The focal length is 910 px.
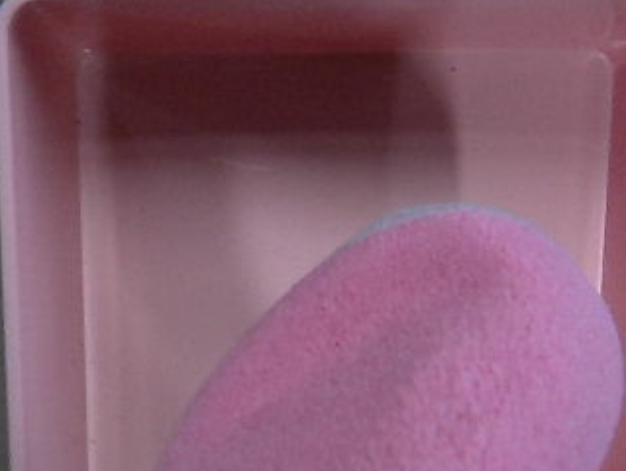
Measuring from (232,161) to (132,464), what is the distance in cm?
13.7

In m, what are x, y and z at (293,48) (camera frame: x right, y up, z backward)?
(-0.008, 0.076, -0.371)

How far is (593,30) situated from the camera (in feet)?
1.162

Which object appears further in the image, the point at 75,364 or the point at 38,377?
the point at 75,364

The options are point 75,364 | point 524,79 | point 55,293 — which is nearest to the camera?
point 55,293

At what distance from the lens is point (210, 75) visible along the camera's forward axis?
1.223 feet

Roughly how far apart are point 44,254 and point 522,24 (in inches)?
7.54

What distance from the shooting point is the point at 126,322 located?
378 mm

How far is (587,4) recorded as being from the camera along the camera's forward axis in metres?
0.309

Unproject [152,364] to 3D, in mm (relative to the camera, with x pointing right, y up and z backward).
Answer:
(-69, -55, -382)

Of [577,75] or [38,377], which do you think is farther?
[577,75]

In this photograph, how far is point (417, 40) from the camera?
1.208ft

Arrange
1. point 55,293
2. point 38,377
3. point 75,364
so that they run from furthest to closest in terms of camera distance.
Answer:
point 75,364, point 55,293, point 38,377

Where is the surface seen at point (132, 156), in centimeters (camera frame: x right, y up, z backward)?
(-7.5, 3.3, -37.1)

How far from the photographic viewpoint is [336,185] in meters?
0.384

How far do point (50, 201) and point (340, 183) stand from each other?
124 millimetres

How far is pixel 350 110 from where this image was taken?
0.382m

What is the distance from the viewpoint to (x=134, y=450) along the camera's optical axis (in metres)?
0.385

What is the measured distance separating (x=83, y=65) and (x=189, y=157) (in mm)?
56

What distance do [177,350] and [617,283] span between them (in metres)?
0.189

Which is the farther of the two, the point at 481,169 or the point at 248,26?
the point at 481,169

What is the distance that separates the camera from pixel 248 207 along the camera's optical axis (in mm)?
380

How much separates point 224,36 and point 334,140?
0.226 feet
